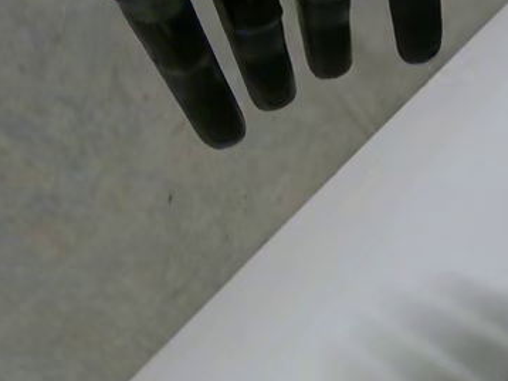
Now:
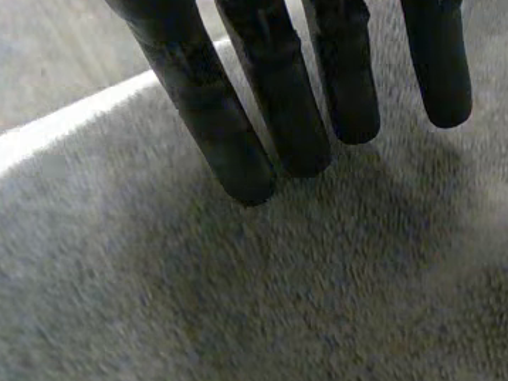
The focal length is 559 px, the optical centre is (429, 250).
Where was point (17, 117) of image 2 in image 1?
[314, 182]
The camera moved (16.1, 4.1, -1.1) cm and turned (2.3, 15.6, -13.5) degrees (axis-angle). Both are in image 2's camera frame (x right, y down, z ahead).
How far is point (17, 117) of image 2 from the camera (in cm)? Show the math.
Match in image 1: (314, 182)
Lens distortion: too large to triangulate
Estimated depth ≈ 57.8 cm
